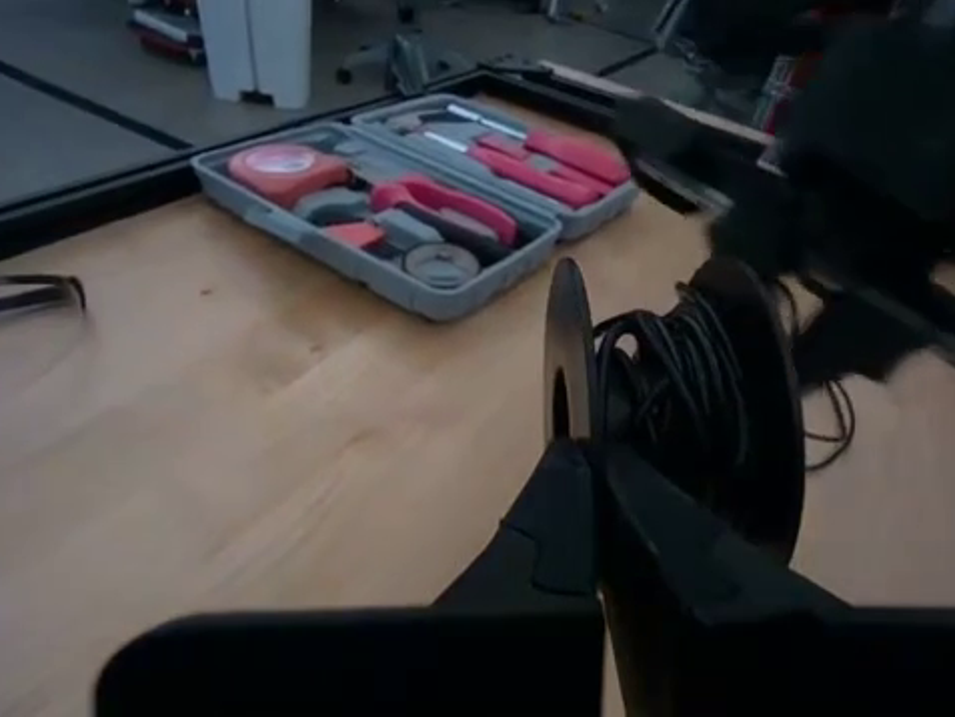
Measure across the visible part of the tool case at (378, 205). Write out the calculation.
Real size: about 22.0 cm
Opposite edges: (205, 154), (548, 256)
Size in the image = sqrt((548 - 205)^2 + (256 - 154)^2) = 358 px
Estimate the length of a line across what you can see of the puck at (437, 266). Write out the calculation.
Real size: about 4.1 cm
Opposite edges: (403, 266), (479, 266)
Size in the image = 479 - 403 = 76 px
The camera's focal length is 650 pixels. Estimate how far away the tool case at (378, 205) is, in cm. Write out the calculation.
Depth = focal length * real size / size in the image = 650 * 22.0 / 358 = 39.9 cm
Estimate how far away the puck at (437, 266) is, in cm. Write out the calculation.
Depth = focal length * real size / size in the image = 650 * 4.1 / 76 = 35.1 cm
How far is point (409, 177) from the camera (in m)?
0.421
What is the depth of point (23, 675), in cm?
18.0
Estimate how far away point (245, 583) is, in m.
0.213
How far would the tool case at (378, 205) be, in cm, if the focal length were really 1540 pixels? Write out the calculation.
Depth = focal length * real size / size in the image = 1540 * 22.0 / 358 = 94.6 cm
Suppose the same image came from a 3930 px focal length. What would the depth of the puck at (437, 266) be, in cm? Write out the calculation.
Depth = focal length * real size / size in the image = 3930 * 4.1 / 76 = 212.0 cm
